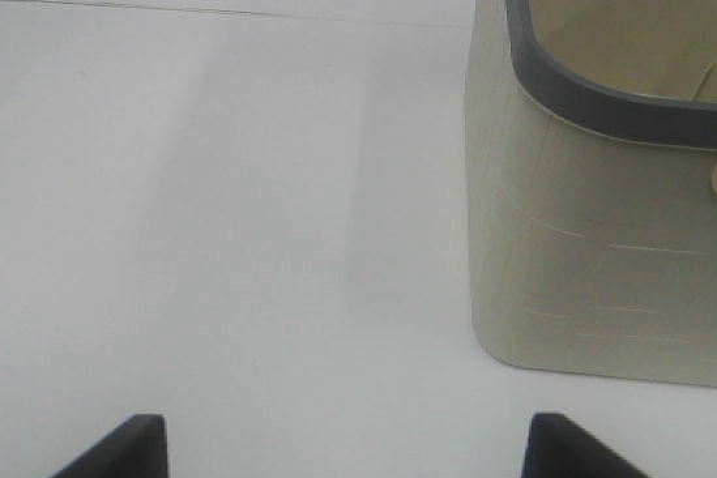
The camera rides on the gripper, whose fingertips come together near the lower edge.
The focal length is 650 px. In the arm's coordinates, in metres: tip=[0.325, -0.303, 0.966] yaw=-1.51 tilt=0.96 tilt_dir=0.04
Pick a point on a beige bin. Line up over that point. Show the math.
Beige bin: at (607, 263)
Where the gripper would land: below the image
Offset right in the image ≈ 0.136 m
Offset up in the image ≈ 0.145 m
Image right, in the arm's axes = (cos(yaw), sin(yaw)) = (cos(-1.51), sin(-1.51)) = (0.061, -0.998)
Image up, in the arm's axes = (-sin(yaw), cos(yaw)) = (0.998, 0.061)
Move = offset right × image right + offset up × image up = 0.136 × (0.061, -0.998) + 0.145 × (0.998, 0.061) = (0.153, -0.127) m
New position = tip + move = (0.325, -0.303) + (0.153, -0.127) = (0.478, -0.430) m
Length of the move = √(0.153² + (-0.127)²) = 0.199 m
Lined up before moving (within 0.02 m)? 0.199 ≥ 0.02, so no
